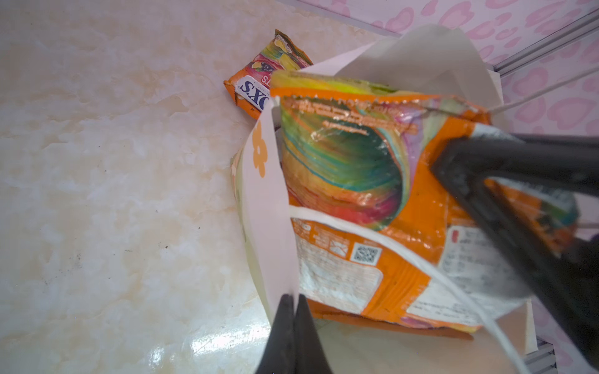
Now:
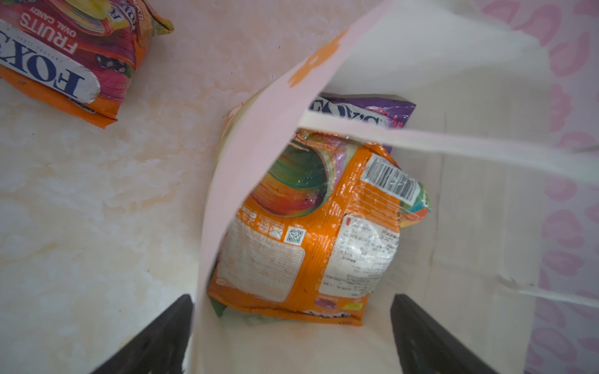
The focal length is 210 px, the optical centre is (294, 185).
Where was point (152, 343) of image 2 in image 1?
on the gripper
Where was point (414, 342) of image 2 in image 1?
on the gripper
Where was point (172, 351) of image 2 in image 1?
on the gripper
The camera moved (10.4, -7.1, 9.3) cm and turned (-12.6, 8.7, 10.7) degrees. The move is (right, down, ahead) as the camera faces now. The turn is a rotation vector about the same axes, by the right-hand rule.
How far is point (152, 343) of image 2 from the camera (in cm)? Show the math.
Match in image 1: it moves with the camera, so can't triangulate
Estimated depth ≈ 6.8 cm
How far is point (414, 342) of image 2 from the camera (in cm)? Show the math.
Match in image 1: it moves with the camera, so can't triangulate
Estimated depth ≈ 7.9 cm
